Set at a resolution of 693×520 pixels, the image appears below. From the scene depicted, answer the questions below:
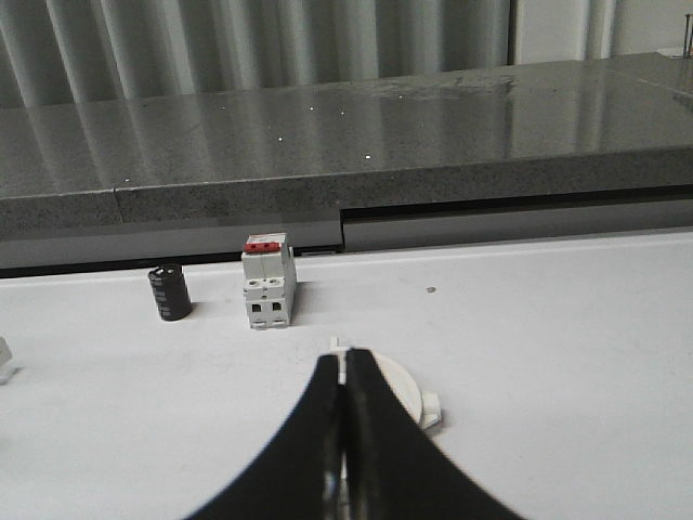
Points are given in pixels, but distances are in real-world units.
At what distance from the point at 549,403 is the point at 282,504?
33.7cm

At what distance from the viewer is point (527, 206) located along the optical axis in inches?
22.40

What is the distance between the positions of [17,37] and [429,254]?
0.988 m

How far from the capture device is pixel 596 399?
0.359 m

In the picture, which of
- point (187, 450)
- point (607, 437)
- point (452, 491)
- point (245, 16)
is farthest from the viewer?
point (245, 16)

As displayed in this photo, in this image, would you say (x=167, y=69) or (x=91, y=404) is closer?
(x=91, y=404)

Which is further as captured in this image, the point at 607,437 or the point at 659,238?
the point at 659,238

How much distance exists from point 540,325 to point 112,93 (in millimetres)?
1034

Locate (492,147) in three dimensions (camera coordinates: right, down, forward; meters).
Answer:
(0.158, -0.105, 0.567)

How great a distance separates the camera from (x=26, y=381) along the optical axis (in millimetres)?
435

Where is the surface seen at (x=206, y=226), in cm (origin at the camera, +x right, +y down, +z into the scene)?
(-14.7, -2.2, 57.5)

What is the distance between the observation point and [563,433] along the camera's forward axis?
334 millimetres

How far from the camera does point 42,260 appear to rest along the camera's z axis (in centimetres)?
60.8

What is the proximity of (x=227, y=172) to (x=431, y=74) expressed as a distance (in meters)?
0.630

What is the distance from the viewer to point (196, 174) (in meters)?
0.572

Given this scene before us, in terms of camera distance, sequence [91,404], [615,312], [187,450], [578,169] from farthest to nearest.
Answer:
[578,169], [615,312], [91,404], [187,450]

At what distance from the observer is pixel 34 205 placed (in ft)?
1.819

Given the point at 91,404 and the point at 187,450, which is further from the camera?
the point at 91,404

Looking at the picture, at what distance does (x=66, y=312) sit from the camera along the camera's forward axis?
0.532 metres

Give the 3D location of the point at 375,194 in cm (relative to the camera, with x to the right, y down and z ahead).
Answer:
(3.3, -5.4, 54.4)

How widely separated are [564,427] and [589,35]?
945 millimetres

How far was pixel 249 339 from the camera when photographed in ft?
1.508

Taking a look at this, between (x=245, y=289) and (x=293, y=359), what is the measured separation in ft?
0.242
